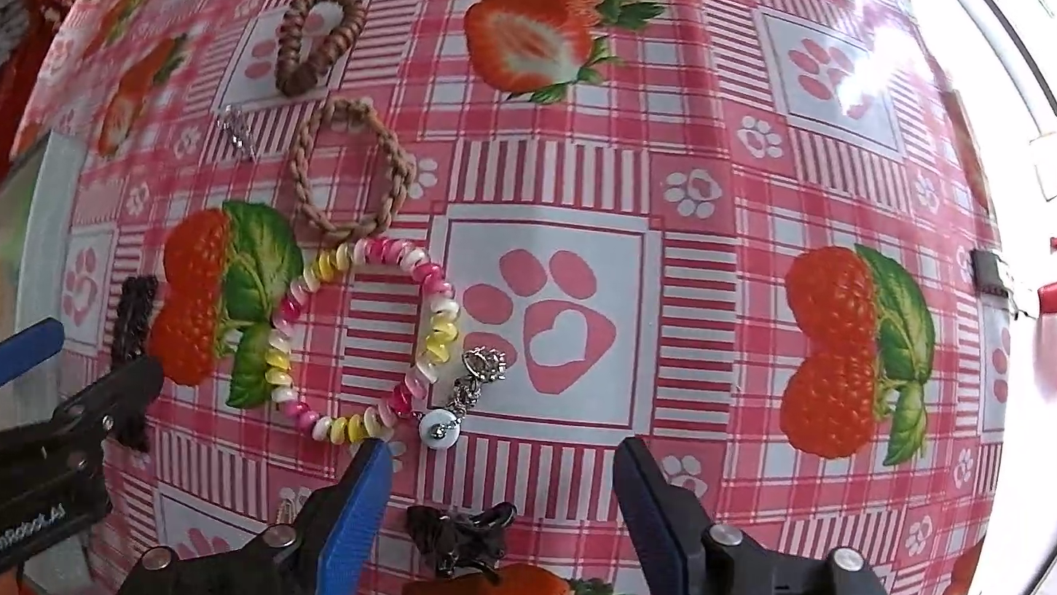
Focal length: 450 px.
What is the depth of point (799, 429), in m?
0.126
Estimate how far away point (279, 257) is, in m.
0.153
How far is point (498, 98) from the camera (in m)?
0.149
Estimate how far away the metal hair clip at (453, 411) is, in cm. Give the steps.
True span: about 3.6 cm
Edges: (430, 448), (494, 349)
Span in pixels = sqrt((494 - 430)^2 + (448 - 349)^2) = 118 px
Distance from the camera = focal length * true span / span in pixels = 450 * 3.6 / 118 = 13.7 cm
